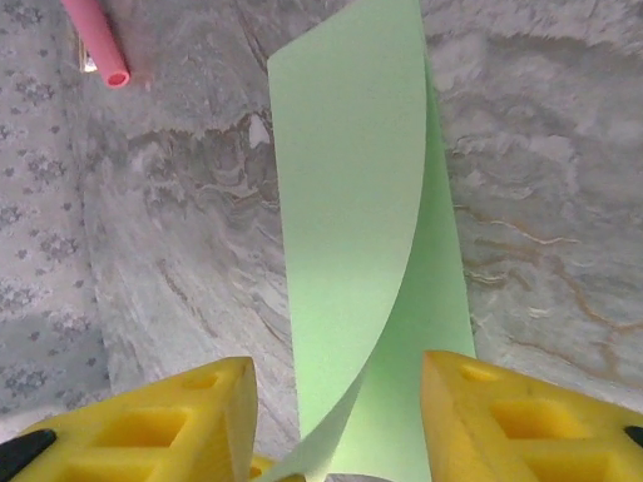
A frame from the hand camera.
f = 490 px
In the pointing direction, the distance still to close between the jaws and the green paper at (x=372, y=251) is 102 mm.
The green paper lies to the gripper's right.
